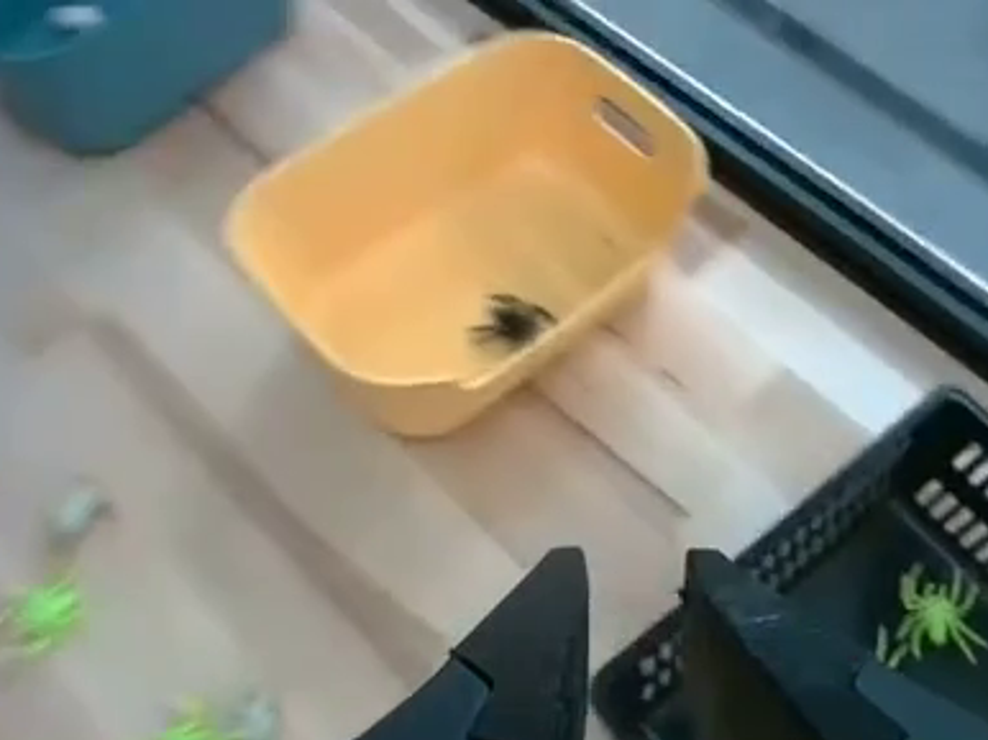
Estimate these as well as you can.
Of the two, the small yellow-green spider at (44,615) and the dark spider at (520,318), which one is farther back?
The dark spider lies farther out.

In this image, is the small yellow-green spider at (44,615) narrower than 1.1 cm?
Nope.

